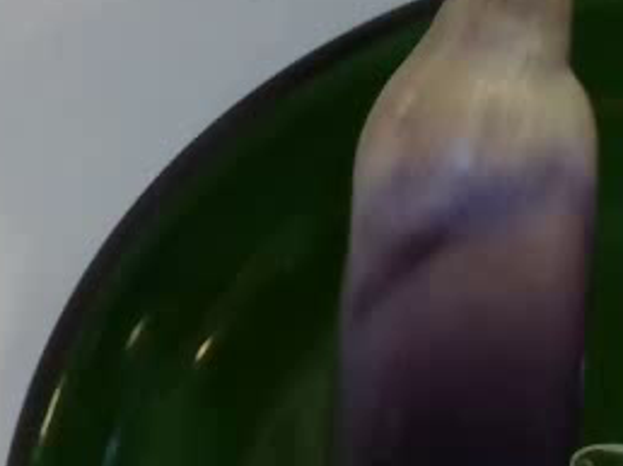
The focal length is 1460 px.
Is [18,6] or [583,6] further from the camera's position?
[18,6]

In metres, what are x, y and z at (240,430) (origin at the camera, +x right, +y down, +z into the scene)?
(-0.013, 0.038, 0.277)

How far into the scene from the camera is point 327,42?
0.947 ft

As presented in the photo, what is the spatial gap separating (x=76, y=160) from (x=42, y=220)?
0.01m

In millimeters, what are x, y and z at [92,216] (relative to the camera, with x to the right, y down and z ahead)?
(-45, -4, 298)

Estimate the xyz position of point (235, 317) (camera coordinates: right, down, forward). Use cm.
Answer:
(-1.4, 1.6, 27.5)

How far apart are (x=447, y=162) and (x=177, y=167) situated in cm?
12.7

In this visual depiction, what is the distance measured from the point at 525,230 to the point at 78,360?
0.461 ft

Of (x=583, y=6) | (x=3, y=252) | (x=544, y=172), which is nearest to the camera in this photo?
(x=544, y=172)

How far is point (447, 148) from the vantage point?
0.14 m

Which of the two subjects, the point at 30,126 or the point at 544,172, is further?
the point at 30,126

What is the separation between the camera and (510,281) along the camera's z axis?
14.2cm

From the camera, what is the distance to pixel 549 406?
0.470 ft

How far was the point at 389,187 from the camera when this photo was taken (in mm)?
147

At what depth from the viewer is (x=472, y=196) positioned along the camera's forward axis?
0.14m

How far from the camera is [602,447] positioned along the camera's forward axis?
0.27m

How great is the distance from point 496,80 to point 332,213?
0.13m

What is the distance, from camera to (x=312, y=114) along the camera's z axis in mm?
263

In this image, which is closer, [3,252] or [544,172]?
[544,172]

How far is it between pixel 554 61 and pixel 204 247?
0.13m

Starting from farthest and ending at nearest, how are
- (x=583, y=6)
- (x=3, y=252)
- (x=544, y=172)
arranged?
(x=3, y=252) > (x=583, y=6) > (x=544, y=172)

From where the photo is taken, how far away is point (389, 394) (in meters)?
0.14

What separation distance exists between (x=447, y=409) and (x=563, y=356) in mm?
12
